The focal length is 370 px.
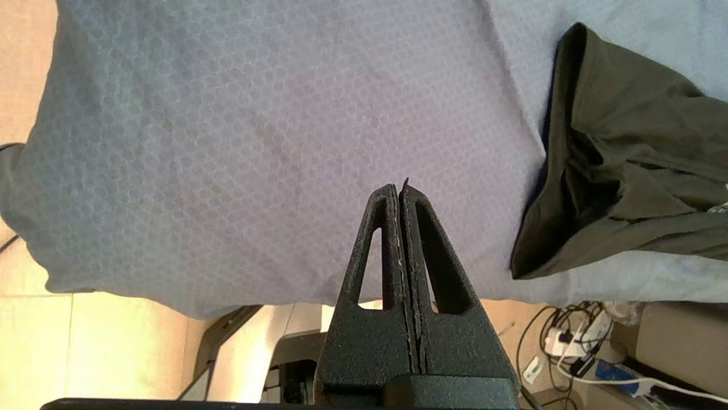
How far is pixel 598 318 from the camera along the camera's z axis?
50.29 inches

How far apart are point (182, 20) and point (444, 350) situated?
227 millimetres

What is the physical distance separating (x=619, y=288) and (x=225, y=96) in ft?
1.617

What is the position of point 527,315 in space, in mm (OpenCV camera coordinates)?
(518, 328, 1164)

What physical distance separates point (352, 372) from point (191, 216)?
7.85 inches

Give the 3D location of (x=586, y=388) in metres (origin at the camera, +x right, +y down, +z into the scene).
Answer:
(0.802, 0.634, 1.320)

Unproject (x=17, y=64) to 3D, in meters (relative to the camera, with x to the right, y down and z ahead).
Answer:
(-0.532, -0.227, 0.566)

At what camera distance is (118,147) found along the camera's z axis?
21.5cm

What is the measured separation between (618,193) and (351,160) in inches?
10.18

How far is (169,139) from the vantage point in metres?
0.218

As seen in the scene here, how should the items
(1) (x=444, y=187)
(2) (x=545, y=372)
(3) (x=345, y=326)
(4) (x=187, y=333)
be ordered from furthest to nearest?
(2) (x=545, y=372)
(4) (x=187, y=333)
(1) (x=444, y=187)
(3) (x=345, y=326)

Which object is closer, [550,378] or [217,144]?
[217,144]

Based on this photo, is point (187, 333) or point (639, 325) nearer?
point (187, 333)

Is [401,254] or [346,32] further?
[346,32]

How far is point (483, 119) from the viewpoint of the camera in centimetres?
30.3

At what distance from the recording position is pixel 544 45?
12.91 inches

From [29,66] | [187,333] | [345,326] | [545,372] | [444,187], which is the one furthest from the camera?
[545,372]

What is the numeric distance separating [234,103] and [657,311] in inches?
58.80

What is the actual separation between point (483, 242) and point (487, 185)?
0.177ft

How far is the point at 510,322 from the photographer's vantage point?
3.726 ft

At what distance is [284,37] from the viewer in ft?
0.745

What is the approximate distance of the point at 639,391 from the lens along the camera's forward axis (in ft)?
3.980

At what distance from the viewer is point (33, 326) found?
0.644 metres
